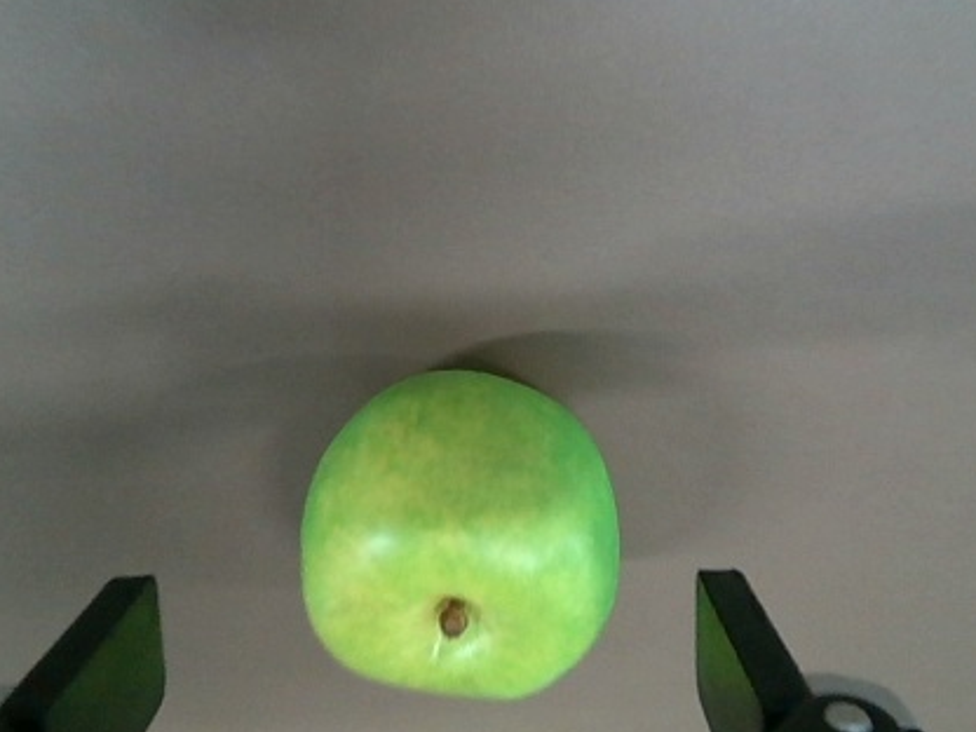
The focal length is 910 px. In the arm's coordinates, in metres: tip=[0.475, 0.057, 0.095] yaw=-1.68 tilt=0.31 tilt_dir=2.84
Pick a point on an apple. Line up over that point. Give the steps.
Apple: pixel (463, 536)
Where the gripper would land: (454, 414)
Error right in the image ≈ 0.004 m
Error up in the image ≈ -0.017 m
Image right, in the arm's axes = (cos(yaw), sin(yaw)) = (cos(-1.68), sin(-1.68)) = (-0.109, -0.994)
Image up, in the arm's axes = (-sin(yaw), cos(yaw)) = (0.994, -0.109)
Move = error right × image right + error up × image up = 0.004 × (-0.109, -0.994) + (-0.017) × (0.994, -0.109) = (-0.017, -0.002) m
New position = tip + move = (0.475, 0.057) + (-0.017, -0.002) = (0.458, 0.055) m
Distance to move = √((-0.017)² + (-0.002)²) = 0.017 m
Lined up to begin with (within 0.02 m)? 0.017 < 0.02, so yes
